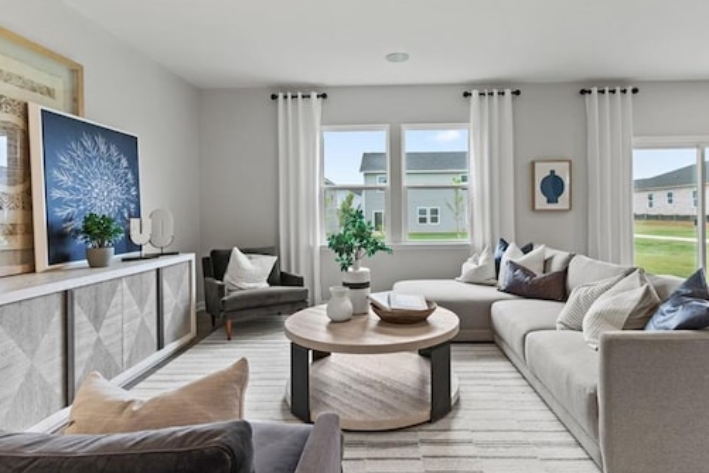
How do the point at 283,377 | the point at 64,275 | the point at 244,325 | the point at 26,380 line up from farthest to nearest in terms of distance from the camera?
1. the point at 244,325
2. the point at 283,377
3. the point at 64,275
4. the point at 26,380

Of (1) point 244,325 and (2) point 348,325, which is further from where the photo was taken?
(1) point 244,325

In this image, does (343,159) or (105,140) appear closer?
(105,140)

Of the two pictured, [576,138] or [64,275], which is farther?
[576,138]

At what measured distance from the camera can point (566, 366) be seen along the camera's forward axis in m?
2.00

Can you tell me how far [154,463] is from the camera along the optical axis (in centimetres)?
60

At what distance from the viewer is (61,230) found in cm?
283

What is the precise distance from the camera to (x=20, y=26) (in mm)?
2644

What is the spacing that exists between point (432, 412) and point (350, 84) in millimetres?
3659

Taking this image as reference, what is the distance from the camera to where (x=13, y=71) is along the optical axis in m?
2.56

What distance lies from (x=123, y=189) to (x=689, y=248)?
591 centimetres

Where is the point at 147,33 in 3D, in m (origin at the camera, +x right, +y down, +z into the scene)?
(-1.67, -1.66, 3.43)

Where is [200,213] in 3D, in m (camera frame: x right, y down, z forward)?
(-1.82, -0.29, 5.08)

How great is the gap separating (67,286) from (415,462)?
6.56 ft

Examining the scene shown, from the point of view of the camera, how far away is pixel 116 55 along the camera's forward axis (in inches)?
139

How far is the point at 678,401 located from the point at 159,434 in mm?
1891

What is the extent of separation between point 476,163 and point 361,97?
1.55m

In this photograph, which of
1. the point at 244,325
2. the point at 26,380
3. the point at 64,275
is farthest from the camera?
the point at 244,325

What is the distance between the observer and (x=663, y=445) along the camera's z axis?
1.62 m

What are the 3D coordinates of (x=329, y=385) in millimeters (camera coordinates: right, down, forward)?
(-151, 942, 2692)

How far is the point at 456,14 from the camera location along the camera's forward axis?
295 cm

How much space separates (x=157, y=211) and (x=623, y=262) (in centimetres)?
480

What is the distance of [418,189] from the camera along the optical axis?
4845mm
